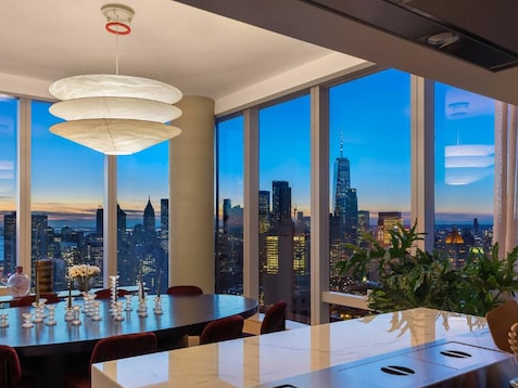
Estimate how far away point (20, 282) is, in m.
4.281
